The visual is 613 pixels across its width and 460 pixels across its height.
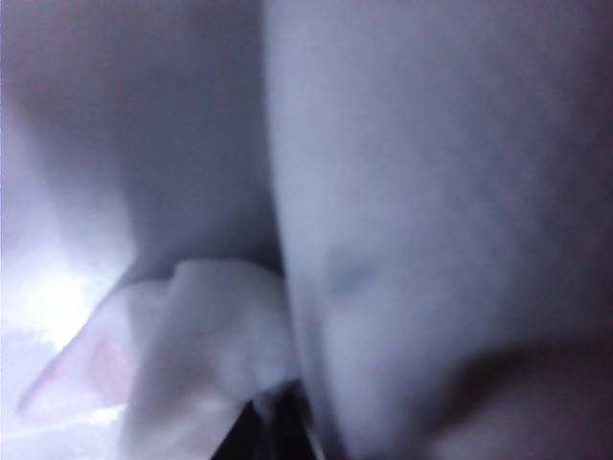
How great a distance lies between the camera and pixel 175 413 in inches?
4.12

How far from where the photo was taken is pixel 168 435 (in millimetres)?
105

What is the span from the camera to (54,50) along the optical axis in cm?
6.8

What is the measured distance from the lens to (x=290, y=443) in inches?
3.09

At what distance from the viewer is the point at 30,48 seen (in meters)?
0.066

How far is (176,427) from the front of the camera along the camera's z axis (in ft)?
0.344
